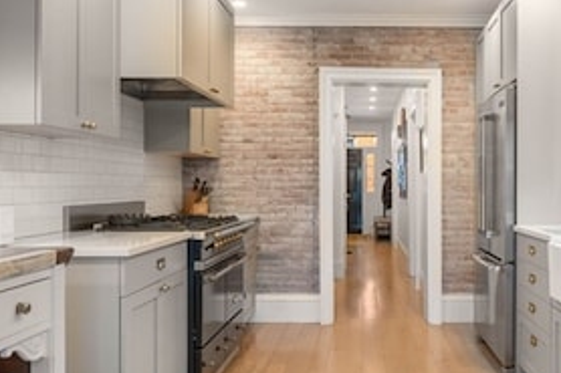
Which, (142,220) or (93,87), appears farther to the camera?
(142,220)

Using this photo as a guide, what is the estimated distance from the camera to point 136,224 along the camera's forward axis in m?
3.34

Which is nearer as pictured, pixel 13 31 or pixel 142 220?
pixel 13 31

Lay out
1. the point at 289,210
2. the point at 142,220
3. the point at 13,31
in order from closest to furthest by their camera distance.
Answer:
the point at 13,31, the point at 142,220, the point at 289,210

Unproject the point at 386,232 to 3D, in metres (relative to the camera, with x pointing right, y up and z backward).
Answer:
(2.34, -1.00, -11.56)

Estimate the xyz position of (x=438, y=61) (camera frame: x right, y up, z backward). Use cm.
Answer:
(143, 112, -470)

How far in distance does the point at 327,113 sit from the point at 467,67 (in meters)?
1.31

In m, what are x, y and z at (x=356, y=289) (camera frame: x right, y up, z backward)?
(0.91, -1.19, -6.28)

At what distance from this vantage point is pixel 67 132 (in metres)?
2.71

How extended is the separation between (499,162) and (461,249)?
145cm

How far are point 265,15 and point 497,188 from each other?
2613mm

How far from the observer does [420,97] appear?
6.89 meters

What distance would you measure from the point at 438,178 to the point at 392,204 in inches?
271

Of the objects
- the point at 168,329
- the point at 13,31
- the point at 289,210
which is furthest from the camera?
the point at 289,210

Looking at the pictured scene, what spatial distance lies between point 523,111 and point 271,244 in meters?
2.53

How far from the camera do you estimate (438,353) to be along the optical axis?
12.5 ft

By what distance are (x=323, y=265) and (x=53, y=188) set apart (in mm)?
2471

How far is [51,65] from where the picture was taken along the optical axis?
2430 mm

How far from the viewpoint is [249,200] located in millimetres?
4946

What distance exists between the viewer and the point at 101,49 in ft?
9.46

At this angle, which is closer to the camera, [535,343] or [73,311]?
[73,311]

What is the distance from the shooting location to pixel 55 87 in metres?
2.47

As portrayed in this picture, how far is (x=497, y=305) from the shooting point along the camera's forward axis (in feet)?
11.1
